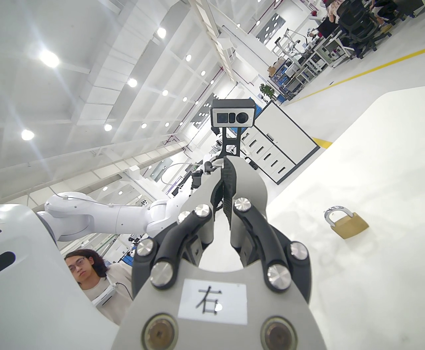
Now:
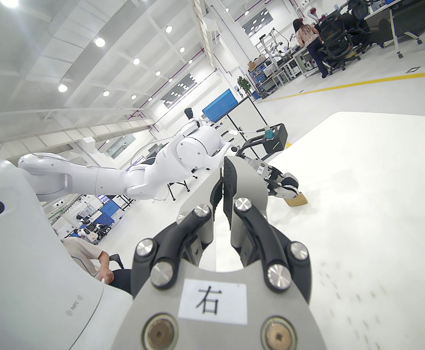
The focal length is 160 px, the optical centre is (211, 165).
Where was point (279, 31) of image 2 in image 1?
[295, 30]
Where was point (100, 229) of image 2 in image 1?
hidden
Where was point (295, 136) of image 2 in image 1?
[333, 133]
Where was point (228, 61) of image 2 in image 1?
[248, 72]
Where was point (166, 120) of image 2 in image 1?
[197, 139]
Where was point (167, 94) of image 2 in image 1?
[196, 116]
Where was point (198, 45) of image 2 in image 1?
[217, 65]
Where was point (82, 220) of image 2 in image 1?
[133, 242]
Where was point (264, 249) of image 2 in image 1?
on the gripper
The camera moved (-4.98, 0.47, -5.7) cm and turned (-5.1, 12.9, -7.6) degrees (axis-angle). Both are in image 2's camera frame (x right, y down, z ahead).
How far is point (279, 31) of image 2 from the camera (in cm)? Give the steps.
Match in image 1: (295, 30)
Lens distortion: too large to triangulate
Depth ≈ 473.8 cm
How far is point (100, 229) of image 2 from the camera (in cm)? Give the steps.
Match in image 1: hidden, so can't triangulate
Depth ≈ 410.2 cm
